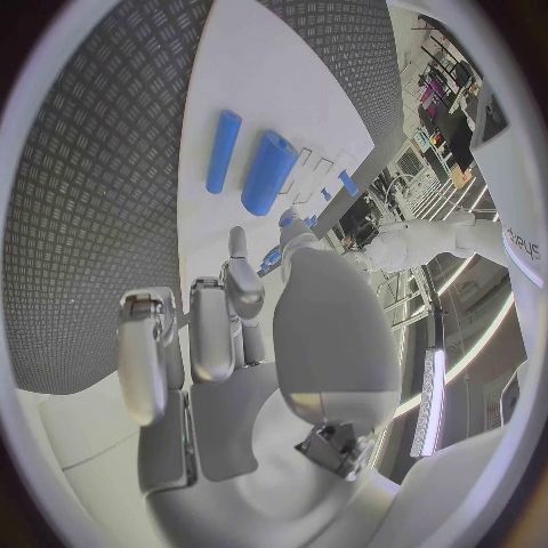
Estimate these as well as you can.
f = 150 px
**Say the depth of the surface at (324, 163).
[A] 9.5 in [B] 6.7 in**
[B] 6.7 in

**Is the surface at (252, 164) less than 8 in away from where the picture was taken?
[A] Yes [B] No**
[A] Yes

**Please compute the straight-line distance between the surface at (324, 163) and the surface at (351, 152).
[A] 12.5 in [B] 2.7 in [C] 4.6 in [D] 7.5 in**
[C] 4.6 in

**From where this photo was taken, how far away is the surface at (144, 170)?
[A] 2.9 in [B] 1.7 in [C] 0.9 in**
[A] 2.9 in

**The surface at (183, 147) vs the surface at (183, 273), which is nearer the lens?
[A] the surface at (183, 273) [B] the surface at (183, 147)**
[B] the surface at (183, 147)

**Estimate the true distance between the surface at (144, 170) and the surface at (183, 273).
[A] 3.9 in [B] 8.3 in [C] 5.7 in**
[C] 5.7 in

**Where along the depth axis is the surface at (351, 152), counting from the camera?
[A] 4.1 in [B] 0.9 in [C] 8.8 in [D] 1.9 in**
[C] 8.8 in

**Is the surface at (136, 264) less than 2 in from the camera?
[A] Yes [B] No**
[B] No

